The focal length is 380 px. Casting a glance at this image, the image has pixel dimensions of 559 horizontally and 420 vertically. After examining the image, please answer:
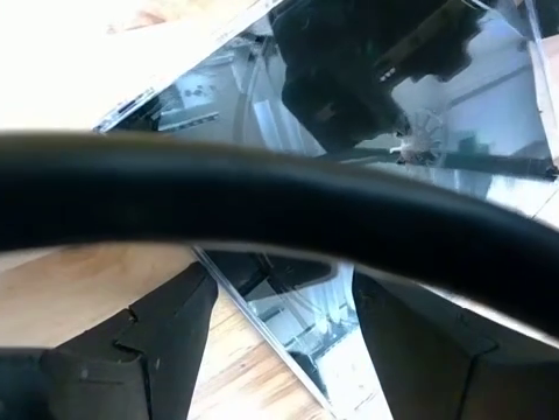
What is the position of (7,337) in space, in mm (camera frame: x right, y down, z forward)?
(-64, 30, 83)

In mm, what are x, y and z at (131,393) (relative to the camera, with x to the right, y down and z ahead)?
(-21, 26, 52)

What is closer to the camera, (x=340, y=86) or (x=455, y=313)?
(x=455, y=313)

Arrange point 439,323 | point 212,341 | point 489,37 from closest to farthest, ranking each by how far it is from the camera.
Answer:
point 439,323 → point 212,341 → point 489,37

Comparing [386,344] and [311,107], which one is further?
[311,107]

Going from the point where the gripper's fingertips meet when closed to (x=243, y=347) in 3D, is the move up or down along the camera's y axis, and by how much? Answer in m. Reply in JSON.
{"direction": "down", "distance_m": 0.020}

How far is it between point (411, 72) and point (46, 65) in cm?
10.3

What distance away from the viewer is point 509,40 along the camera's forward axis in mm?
136

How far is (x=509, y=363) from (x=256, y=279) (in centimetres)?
6.5

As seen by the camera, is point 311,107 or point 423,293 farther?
point 311,107

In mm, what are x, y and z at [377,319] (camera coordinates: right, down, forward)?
(23, 26, 91)

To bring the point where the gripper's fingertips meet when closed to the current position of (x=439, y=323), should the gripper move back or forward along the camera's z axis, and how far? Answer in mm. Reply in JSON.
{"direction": "back", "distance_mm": 39}

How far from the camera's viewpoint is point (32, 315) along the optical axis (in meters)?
0.085

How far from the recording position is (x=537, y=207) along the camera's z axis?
0.515 ft

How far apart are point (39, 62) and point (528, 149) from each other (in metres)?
0.164

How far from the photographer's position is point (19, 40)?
0.251ft

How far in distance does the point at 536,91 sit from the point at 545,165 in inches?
1.14

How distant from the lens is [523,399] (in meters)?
0.051

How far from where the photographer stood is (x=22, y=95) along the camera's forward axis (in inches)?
3.07

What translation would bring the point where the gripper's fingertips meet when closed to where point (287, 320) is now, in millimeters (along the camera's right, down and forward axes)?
(1, 13, 3)

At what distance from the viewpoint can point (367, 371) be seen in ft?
0.425

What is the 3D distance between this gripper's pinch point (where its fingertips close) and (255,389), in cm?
3.5

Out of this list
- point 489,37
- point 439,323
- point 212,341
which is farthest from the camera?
point 489,37

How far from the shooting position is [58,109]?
8.1 cm

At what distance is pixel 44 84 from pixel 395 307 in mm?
91

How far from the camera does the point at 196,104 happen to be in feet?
0.315

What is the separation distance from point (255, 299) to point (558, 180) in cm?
13.6
